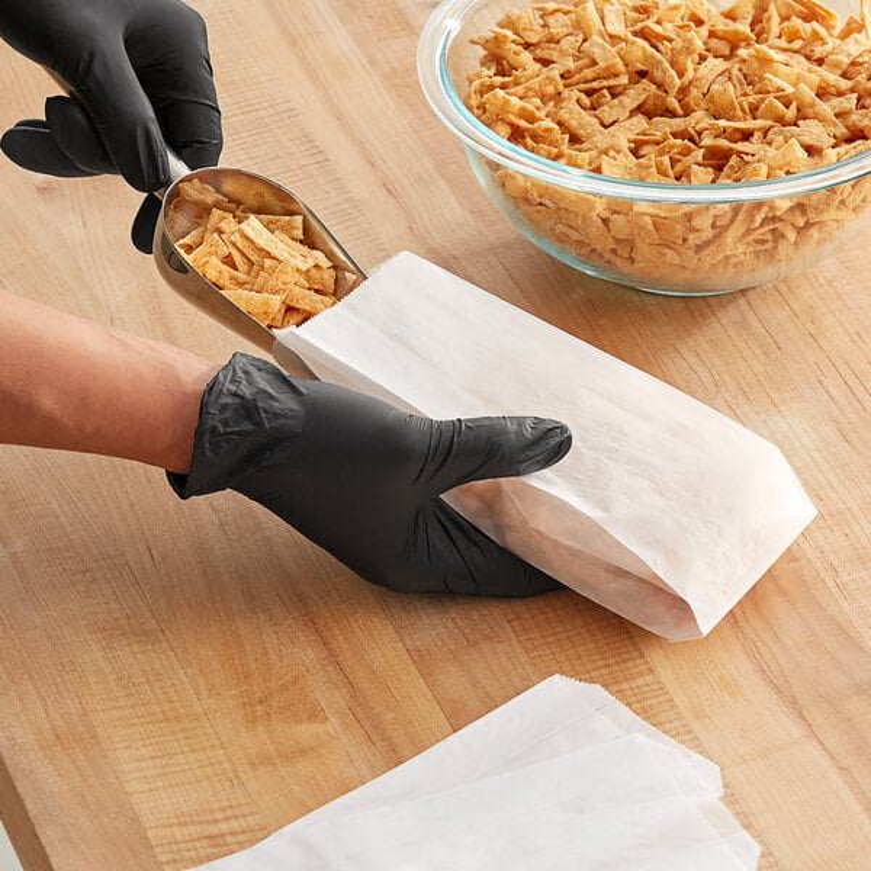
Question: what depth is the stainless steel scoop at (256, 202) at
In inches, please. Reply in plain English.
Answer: From the lens, the stainless steel scoop at (256, 202) is about 42.7 inches away.

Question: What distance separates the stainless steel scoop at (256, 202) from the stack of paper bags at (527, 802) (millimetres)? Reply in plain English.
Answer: In the real scene, the stainless steel scoop at (256, 202) and the stack of paper bags at (527, 802) are separated by 361 millimetres, point to point.

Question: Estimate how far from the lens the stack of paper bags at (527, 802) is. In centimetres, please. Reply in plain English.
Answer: Along the camera's viewing axis, the stack of paper bags at (527, 802) is 86.7 centimetres out.

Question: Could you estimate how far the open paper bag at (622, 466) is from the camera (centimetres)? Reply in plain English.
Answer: From the viewpoint of this photo, the open paper bag at (622, 466) is 96.3 centimetres away.

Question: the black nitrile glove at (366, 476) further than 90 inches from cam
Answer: No

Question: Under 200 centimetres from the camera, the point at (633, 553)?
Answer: Yes

